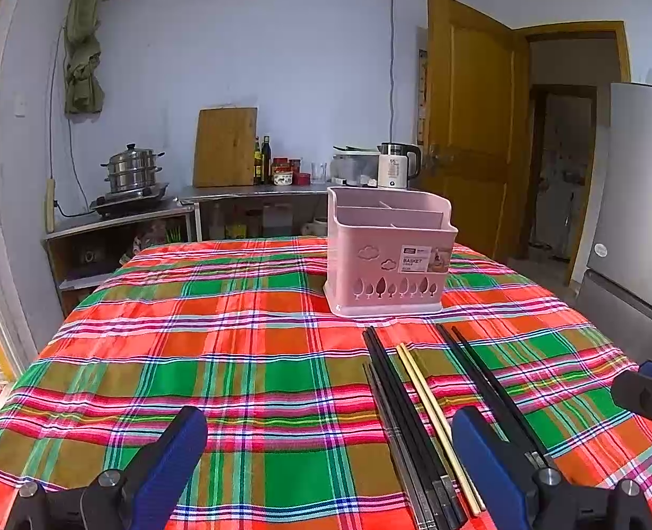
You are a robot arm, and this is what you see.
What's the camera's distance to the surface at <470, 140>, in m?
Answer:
1.667
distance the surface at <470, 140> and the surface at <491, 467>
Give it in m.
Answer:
1.947
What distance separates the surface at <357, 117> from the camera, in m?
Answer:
1.813
